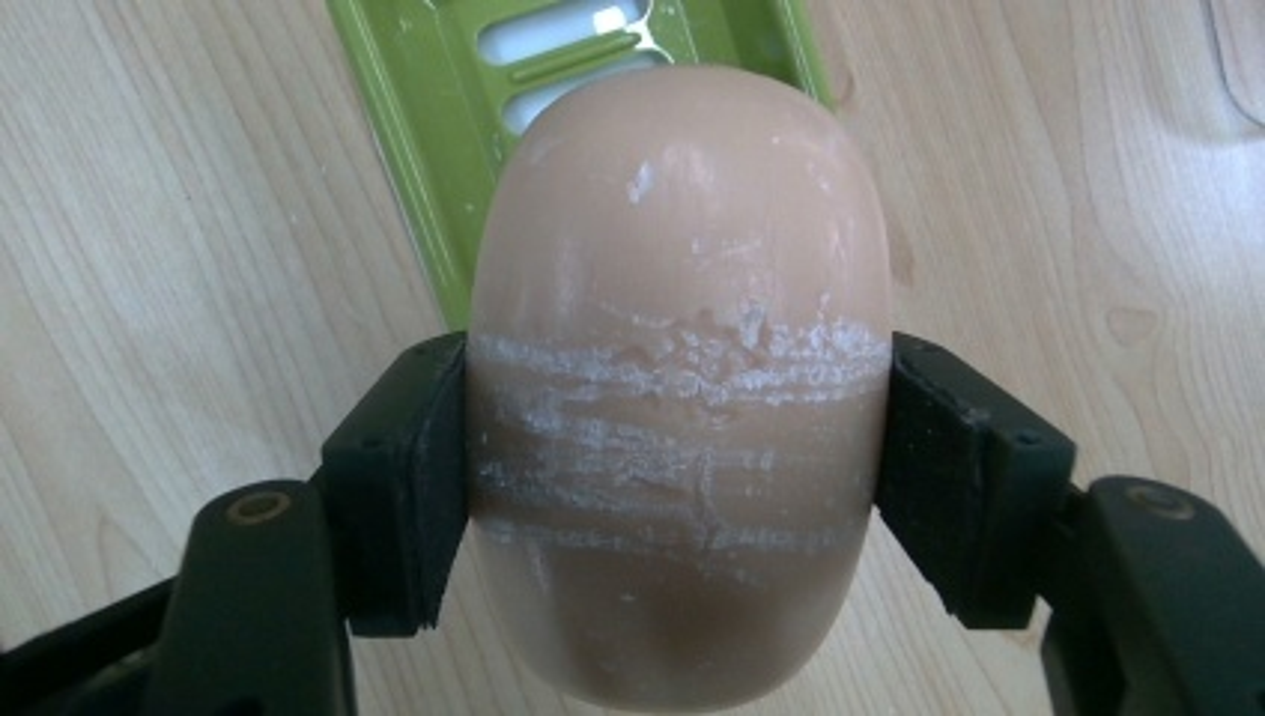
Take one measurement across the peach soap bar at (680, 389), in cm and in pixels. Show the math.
Actual size ≈ 5.0 cm
Edges: (469, 389), (887, 389)
Size in pixels = 887 − 469 = 418 px
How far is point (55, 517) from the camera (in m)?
0.17
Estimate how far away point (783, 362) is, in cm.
7.0
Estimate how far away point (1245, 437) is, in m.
0.19
